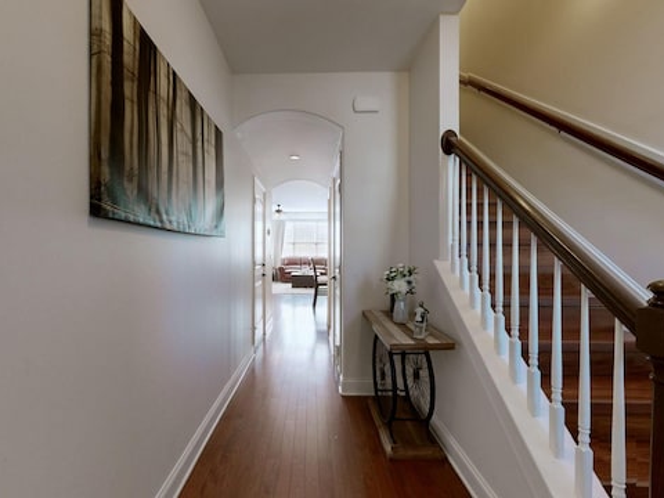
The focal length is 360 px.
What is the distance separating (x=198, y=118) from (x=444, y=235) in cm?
163

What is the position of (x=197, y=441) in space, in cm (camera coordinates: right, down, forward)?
(-77, 110, 200)

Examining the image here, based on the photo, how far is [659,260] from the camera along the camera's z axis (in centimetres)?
200

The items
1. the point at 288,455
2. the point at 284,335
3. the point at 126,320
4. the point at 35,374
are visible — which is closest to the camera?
the point at 35,374

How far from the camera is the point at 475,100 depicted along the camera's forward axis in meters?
3.67

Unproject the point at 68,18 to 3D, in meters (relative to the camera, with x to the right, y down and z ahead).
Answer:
(-0.72, -0.63, 0.93)

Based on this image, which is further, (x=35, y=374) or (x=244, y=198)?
(x=244, y=198)

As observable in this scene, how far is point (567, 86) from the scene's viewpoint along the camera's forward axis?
102 inches

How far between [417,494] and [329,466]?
1.53 ft

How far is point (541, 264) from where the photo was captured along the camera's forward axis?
249cm

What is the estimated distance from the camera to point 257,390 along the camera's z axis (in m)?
2.99

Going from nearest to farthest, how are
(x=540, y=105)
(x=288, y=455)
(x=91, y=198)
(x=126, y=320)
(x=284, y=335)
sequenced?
1. (x=91, y=198)
2. (x=126, y=320)
3. (x=288, y=455)
4. (x=540, y=105)
5. (x=284, y=335)

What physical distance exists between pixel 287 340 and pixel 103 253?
3767 mm

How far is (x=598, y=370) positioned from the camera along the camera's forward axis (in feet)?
6.15

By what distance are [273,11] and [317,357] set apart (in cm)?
320

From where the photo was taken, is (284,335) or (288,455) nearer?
(288,455)

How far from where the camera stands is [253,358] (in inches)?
150

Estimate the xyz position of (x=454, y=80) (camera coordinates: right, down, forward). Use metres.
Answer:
(0.78, -1.08, 2.39)

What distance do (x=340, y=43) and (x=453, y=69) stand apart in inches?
32.0

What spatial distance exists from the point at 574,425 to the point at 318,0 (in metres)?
2.57

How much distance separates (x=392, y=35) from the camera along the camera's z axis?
2547 mm

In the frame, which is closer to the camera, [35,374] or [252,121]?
[35,374]

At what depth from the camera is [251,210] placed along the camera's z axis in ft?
12.9
